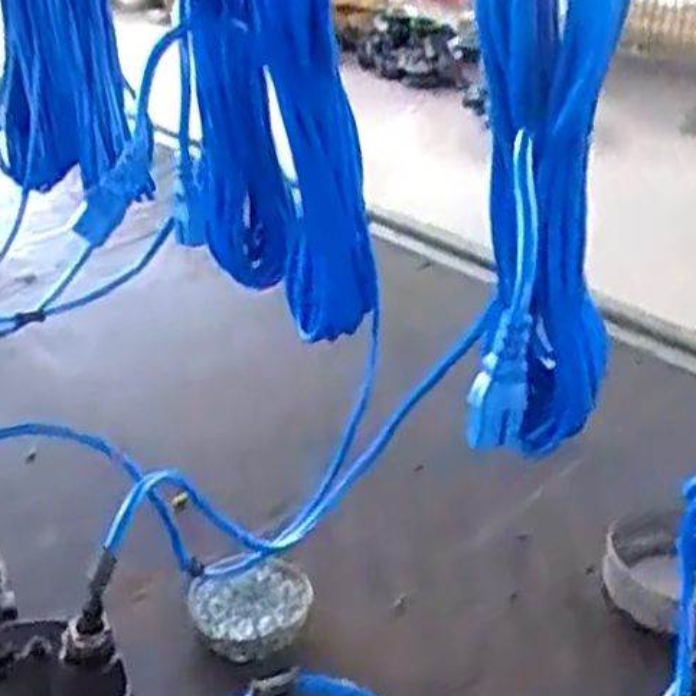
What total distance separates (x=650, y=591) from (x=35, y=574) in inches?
22.77

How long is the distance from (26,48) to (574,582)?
0.723m

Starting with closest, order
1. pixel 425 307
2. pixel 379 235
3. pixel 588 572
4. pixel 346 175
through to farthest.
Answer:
pixel 346 175 < pixel 588 572 < pixel 379 235 < pixel 425 307

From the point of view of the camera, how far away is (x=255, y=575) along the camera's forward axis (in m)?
0.970

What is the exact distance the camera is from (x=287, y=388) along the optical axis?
1.443 m

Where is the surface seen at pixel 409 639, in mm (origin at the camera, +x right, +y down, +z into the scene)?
(57, 267, 986)

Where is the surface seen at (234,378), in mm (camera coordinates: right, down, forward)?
(-157, 41, 1470)

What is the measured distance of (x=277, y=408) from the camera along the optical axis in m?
1.449

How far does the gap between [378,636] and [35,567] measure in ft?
1.088

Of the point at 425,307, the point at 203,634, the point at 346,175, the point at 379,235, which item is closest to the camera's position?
the point at 346,175

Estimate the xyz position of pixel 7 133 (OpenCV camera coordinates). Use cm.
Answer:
(-34.1, -21.5, 106.1)

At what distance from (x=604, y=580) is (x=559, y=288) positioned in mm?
482

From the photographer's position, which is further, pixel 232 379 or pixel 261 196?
pixel 232 379

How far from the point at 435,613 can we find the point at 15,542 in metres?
0.405

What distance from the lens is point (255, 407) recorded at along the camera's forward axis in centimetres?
144.7

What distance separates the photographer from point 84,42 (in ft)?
2.965

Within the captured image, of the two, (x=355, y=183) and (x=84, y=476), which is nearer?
(x=355, y=183)

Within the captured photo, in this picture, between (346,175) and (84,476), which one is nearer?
(346,175)

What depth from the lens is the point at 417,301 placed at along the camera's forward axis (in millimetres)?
1569

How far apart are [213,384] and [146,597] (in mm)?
544

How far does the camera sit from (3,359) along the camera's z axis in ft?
4.197

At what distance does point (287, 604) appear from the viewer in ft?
3.136

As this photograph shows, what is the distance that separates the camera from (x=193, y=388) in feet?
4.838
